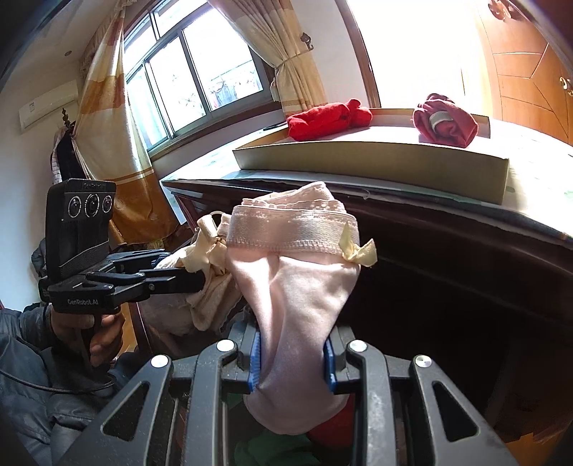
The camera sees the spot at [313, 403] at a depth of 8.5 cm.
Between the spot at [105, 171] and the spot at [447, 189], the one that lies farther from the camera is the spot at [105, 171].
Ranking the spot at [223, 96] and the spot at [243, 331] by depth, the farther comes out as the spot at [223, 96].
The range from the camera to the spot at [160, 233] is 186.0 cm.
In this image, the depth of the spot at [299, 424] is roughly 8.5 cm.
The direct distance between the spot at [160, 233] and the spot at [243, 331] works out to 212.3 cm.
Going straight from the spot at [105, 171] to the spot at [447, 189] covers 214.1 cm.
